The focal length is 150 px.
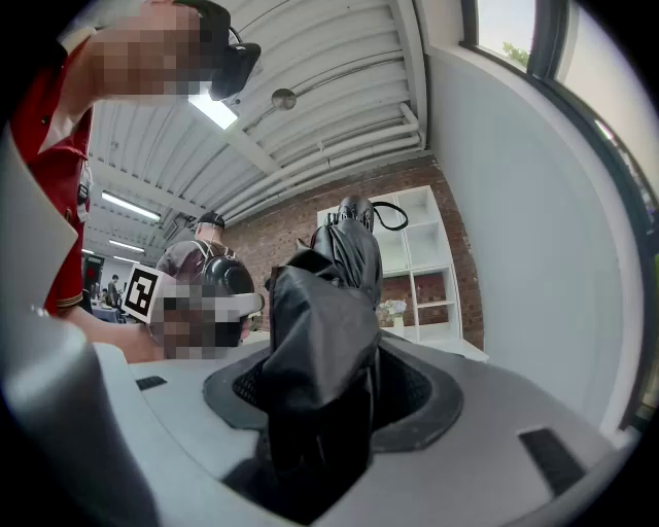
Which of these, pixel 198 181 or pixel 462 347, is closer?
pixel 462 347

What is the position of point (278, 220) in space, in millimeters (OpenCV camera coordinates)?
(-770, -590, 2145)

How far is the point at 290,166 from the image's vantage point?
5.281ft

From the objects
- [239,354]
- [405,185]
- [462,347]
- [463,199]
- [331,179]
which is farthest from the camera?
[331,179]

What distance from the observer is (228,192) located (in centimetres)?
233.8

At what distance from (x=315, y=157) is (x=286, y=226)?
3.149ft

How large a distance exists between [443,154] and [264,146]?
2.11 metres

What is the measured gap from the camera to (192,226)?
8.720ft

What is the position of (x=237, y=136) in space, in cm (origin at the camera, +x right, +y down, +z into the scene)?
(-108.2, -143.7, 133.0)

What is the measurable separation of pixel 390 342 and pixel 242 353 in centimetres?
8.8

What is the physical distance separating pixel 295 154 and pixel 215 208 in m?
2.07

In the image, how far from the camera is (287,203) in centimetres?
215.2

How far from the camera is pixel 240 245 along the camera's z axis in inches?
94.87

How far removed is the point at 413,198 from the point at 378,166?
2.565ft

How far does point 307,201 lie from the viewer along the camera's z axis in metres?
2.00

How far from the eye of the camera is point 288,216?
2.08 meters

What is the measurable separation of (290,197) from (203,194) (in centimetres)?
176.9

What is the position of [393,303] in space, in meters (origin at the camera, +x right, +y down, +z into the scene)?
(0.460, 0.309, 1.086)

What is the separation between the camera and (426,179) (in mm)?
1419

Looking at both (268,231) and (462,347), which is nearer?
(462,347)

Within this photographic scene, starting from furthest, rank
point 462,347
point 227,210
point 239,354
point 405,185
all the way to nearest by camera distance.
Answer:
point 227,210, point 405,185, point 462,347, point 239,354

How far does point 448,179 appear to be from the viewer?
127.2cm

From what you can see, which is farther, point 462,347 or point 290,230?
point 290,230
